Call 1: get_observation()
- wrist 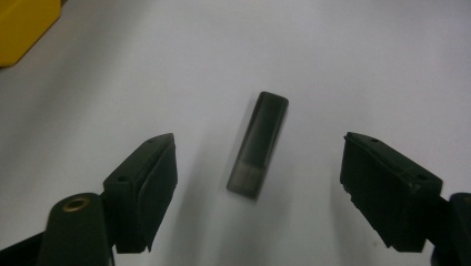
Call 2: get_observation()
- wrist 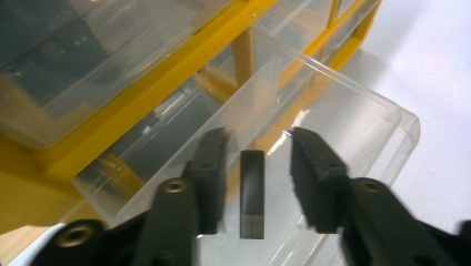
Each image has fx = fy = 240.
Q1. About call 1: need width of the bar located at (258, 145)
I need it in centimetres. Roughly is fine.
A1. Around 2 centimetres

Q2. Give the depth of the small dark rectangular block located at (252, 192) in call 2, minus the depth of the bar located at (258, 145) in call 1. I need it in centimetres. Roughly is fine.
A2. 3 centimetres

